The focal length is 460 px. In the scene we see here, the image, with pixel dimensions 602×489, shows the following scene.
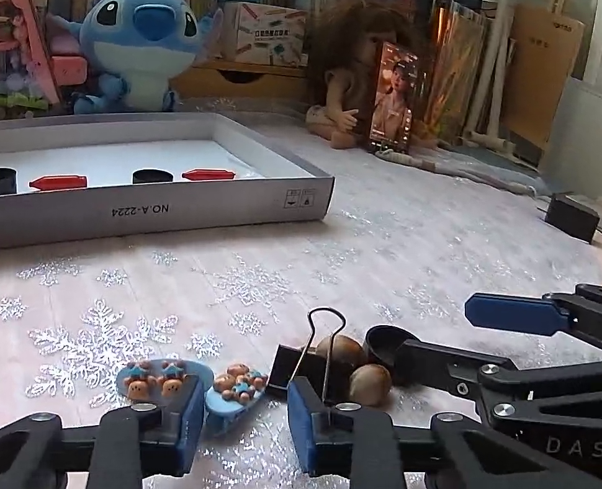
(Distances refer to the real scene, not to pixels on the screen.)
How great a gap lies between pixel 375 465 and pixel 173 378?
0.109m

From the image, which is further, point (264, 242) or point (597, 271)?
point (597, 271)

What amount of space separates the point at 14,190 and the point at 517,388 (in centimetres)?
33.4

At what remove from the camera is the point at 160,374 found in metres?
0.166

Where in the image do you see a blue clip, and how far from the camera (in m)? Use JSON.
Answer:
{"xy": [233, 394], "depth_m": 0.164}

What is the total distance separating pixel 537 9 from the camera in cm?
78.9

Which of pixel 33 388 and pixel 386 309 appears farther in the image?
pixel 386 309

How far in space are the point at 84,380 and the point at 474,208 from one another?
1.459ft

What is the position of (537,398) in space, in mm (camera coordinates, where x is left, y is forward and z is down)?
(-86, 143, 53)

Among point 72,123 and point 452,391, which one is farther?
point 72,123

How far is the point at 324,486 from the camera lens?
0.473 feet

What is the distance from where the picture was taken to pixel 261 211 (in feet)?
1.080

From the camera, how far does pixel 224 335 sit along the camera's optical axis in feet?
0.699

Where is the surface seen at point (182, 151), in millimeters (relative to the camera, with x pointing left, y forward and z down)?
(120, 462, -97)

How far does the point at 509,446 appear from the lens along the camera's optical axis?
0.270ft

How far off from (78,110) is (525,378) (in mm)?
482

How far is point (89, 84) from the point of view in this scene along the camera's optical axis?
479 mm

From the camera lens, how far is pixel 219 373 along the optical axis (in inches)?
7.42
